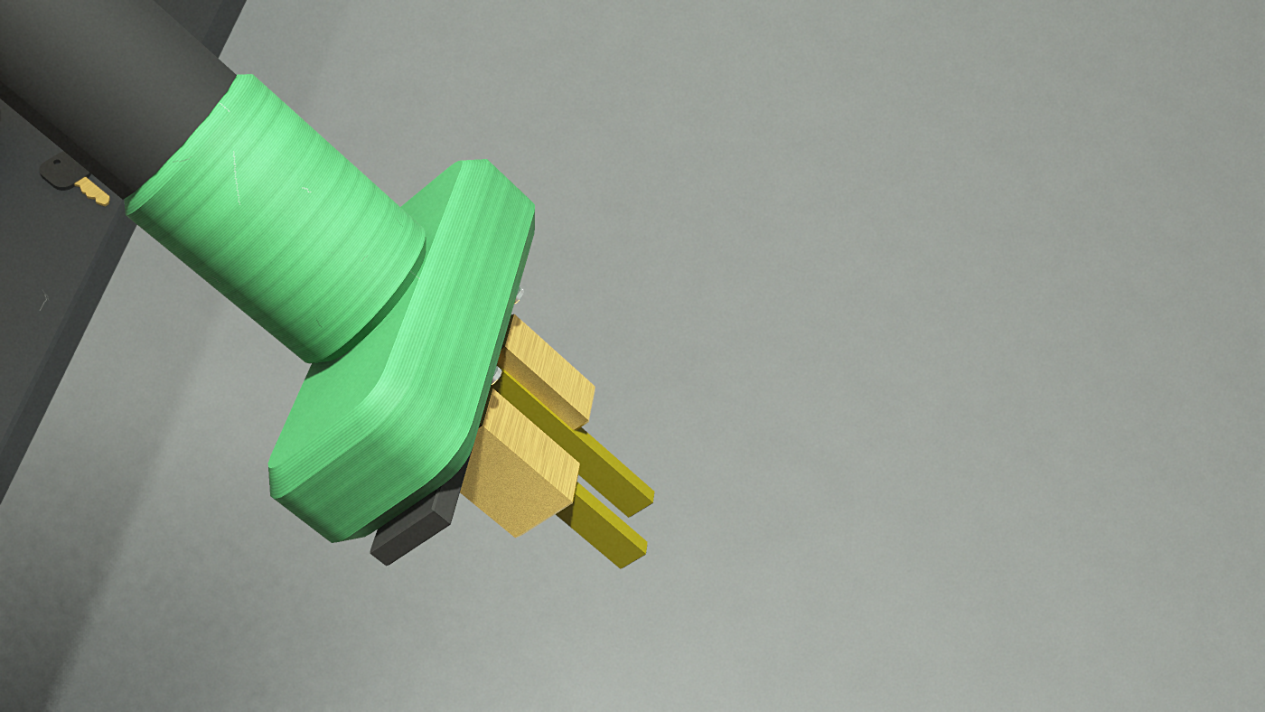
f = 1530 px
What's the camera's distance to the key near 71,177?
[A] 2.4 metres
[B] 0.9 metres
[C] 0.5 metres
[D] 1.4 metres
B

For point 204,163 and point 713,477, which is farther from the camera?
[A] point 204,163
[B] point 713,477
B

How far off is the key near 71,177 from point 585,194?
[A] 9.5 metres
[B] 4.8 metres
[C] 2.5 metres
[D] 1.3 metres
D

